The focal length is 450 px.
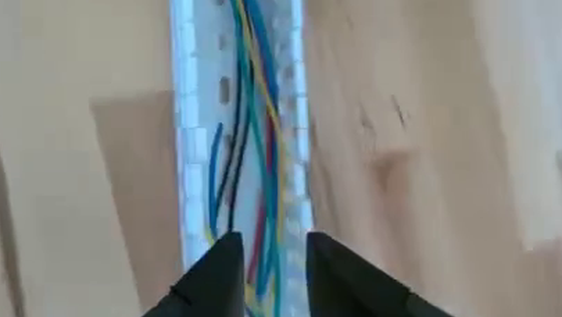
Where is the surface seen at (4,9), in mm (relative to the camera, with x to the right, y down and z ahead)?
(-121, -66, 189)

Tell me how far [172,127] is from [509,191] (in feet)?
0.66

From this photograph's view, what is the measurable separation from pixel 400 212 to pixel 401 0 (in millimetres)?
117

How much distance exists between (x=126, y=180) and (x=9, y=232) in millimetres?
55

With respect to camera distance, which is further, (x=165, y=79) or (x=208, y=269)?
(x=165, y=79)

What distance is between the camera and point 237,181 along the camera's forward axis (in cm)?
22.0

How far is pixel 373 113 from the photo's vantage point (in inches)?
9.81

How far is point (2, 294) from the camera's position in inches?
7.09

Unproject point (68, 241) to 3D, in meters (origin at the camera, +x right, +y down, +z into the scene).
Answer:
(-0.095, 0.037, 0.191)

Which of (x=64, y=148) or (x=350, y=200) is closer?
(x=64, y=148)

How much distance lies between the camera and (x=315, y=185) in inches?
9.22

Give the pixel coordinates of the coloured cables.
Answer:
(253,93)

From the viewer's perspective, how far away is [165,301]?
6.8 centimetres

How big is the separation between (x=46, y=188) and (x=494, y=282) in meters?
0.25

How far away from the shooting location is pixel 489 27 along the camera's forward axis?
28.1cm

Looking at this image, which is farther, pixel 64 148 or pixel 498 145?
pixel 498 145

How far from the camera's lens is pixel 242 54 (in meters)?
0.23

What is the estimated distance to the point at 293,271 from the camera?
226 mm
